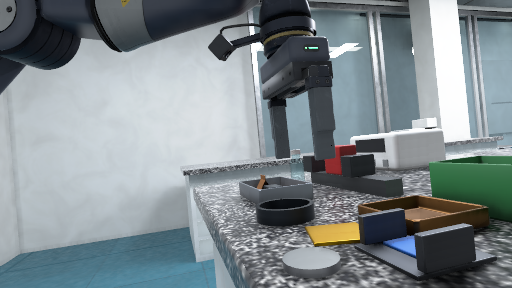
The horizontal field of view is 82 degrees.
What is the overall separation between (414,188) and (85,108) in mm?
4257

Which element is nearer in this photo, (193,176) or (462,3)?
(193,176)

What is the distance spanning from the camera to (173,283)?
245.4 cm

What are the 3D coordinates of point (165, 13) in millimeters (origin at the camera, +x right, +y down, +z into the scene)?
(-107, -154, 347)

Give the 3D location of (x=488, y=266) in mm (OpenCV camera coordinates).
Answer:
(251, 132, 316)

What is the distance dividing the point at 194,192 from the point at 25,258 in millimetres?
3607

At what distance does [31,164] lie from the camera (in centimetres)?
379.5

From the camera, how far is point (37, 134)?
3.825 meters

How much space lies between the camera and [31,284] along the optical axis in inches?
106.69

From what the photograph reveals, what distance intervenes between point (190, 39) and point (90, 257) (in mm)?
3184

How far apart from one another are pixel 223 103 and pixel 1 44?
420.3cm

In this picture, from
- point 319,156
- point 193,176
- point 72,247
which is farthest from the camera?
point 72,247

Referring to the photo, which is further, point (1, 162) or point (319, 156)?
point (1, 162)

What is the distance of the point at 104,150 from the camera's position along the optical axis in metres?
4.034

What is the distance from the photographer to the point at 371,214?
1.316 feet

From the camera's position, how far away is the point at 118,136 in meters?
4.089

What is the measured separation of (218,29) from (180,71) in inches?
35.33

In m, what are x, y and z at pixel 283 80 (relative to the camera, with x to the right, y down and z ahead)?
(0.031, -0.072, 0.332)

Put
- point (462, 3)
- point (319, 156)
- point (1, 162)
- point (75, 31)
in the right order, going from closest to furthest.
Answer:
1. point (319, 156)
2. point (75, 31)
3. point (1, 162)
4. point (462, 3)

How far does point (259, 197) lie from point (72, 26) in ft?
1.698

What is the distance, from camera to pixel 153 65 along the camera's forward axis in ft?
13.943

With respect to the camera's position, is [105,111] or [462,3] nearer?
[105,111]

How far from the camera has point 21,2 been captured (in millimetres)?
339
